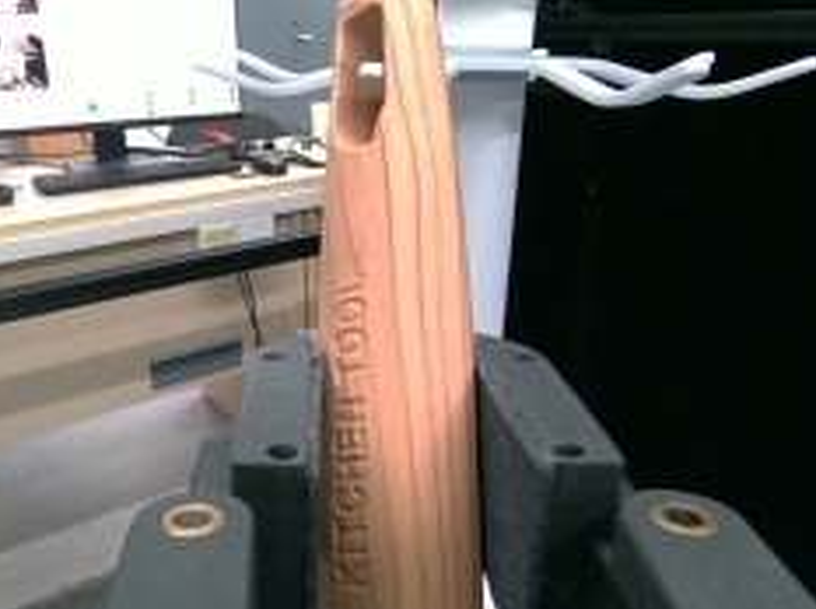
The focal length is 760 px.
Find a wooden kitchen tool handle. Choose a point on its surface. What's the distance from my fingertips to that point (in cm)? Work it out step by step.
Where the fingertips would meet: pixel (379, 371), depth ≈ 11.2 cm
Wooden kitchen tool handle: pixel (393, 372), depth ≈ 9.2 cm
Ahead = object depth − fingertip depth = 9.2 − 11.2 = -2.0 cm
Right of the fingertips ≈ 0.0 cm
Down from the fingertips ≈ 0.0 cm
Distance = √(ahead² + right² + down²) = √((-2.0)² + 0.0² + 0.0²) = 2.0 cm
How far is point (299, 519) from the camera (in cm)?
7.6
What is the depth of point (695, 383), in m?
1.262
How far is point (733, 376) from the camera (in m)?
1.207
